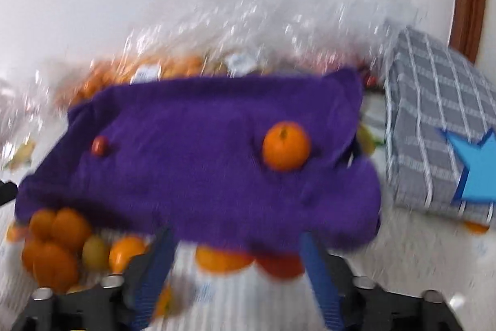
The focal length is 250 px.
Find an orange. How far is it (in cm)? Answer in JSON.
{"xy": [286, 143], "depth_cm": 20.9}
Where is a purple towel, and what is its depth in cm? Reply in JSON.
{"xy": [182, 165], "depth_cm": 24.7}
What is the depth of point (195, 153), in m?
0.258
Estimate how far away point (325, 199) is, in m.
0.197
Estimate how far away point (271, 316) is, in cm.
14.6
